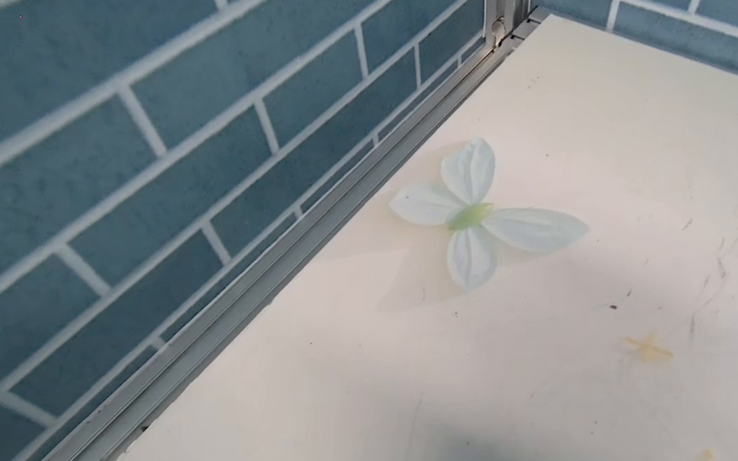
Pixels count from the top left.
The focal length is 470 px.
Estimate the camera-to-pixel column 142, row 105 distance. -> 10 inches.
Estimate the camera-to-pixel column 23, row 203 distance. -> 9 inches.
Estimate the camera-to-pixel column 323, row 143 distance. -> 14 inches.
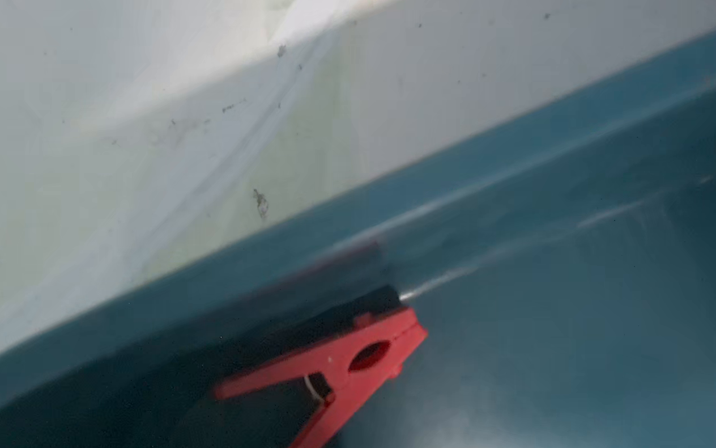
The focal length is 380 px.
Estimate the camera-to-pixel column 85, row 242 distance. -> 4 inches.
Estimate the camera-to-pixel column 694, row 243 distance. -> 4 inches.
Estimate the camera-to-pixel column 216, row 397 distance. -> 4 inches.
